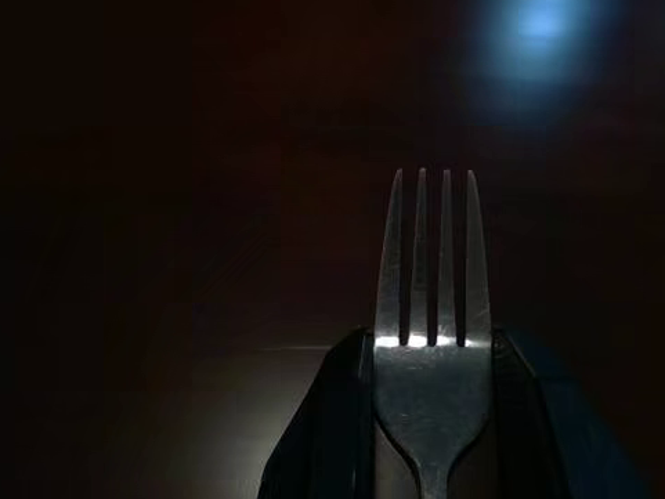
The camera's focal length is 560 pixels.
Query: Report the depth value at the silver metal fork at x=433, y=386.
Result: 9.4 cm.
Query: How far does the silver metal fork at x=433, y=386 sit from pixel x=191, y=383?
Result: 4.5 cm.
Query: As seen in the photo, which lies farther from the camera: pixel x=372, y=83 or pixel x=234, y=314?
Result: Pixel x=372, y=83.
Query: Next, the distance between pixel x=317, y=297 and pixel x=372, y=83.
Result: 5.9 cm.
Query: What is the distance between the camera and pixel x=568, y=231?
Result: 11.8 cm.
Query: Depth reading at pixel x=281, y=206?
Result: 12.3 cm.
Query: Could you estimate how far pixel x=317, y=297 is from the camera?
Result: 11.4 cm.
Query: What distance separates pixel x=436, y=263 from the camera?
Result: 10.6 cm.
